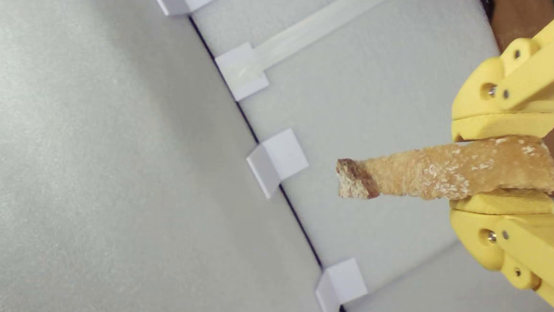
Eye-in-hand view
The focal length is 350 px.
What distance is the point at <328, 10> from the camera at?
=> 600 millimetres.
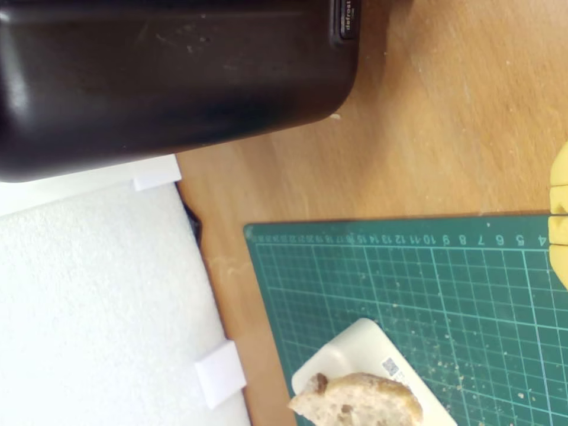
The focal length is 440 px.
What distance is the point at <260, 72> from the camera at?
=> 292 millimetres.
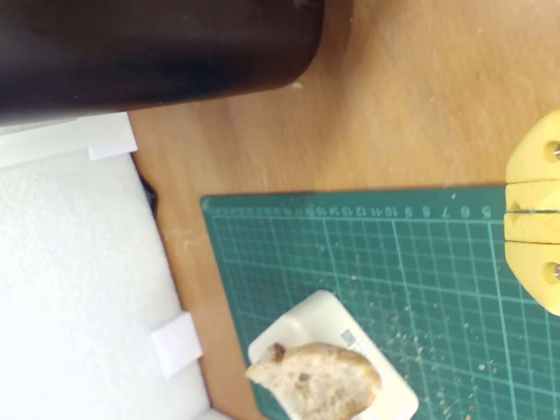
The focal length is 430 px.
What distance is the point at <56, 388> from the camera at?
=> 551 millimetres.
